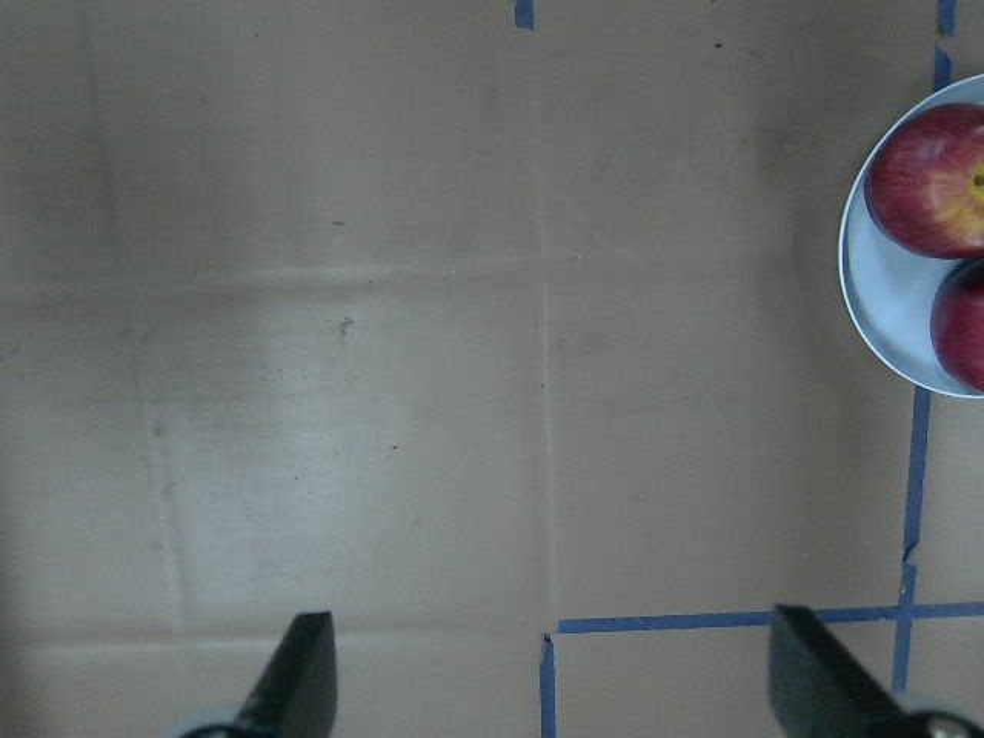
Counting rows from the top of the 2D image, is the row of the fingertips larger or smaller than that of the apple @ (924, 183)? larger
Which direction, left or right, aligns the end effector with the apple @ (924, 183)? right
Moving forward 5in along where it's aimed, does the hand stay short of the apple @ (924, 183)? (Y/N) Y
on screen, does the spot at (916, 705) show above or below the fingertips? below
